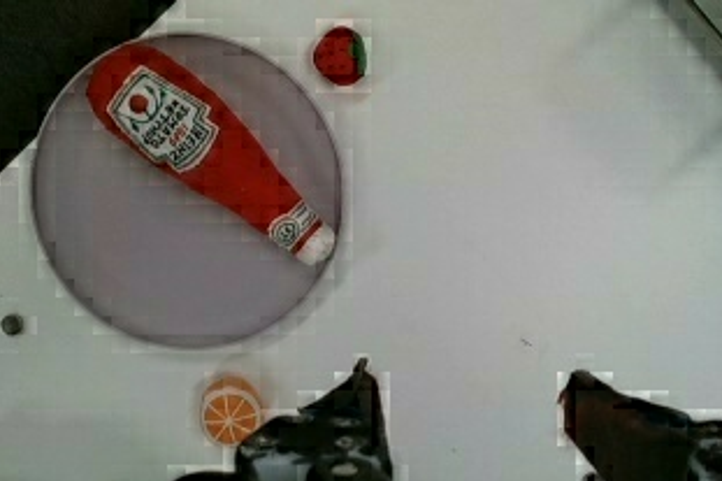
In camera terms, the target is the red ketchup bottle at (205,145): what left/right, up/down and forward/back move should the orange slice at (230,410) make to get there? Answer: 0.010 metres left, 0.175 metres up, 0.043 metres back
On screen, must the red ketchup bottle move down or up to reach the grey round plate at (179,280)? Answer: Down
Based on the image, is the orange slice more than 0.06 metres across? (Y/N) Answer: N
